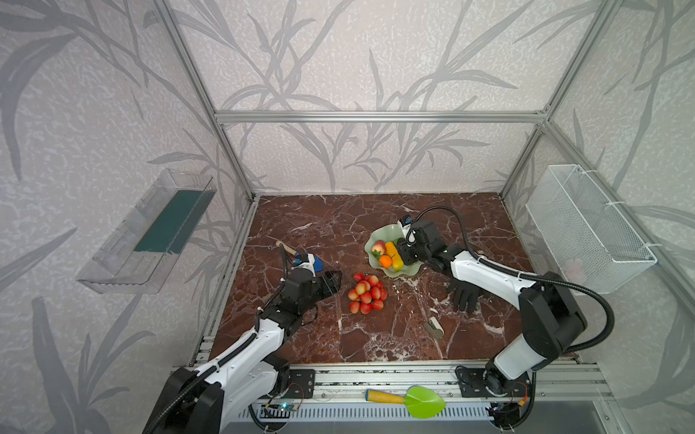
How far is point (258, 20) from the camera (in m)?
0.755
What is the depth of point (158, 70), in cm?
72.8
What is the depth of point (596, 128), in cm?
79.2
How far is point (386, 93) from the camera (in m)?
0.924
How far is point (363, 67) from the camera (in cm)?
85.8
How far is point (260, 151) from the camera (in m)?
1.091
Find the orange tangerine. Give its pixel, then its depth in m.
(385, 260), 0.975 m
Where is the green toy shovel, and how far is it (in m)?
(421, 402), 0.725 m
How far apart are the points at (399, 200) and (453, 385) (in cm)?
72.8
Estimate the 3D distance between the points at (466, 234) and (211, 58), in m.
1.092
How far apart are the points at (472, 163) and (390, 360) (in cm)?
85.5
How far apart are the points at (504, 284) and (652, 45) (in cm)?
69.2
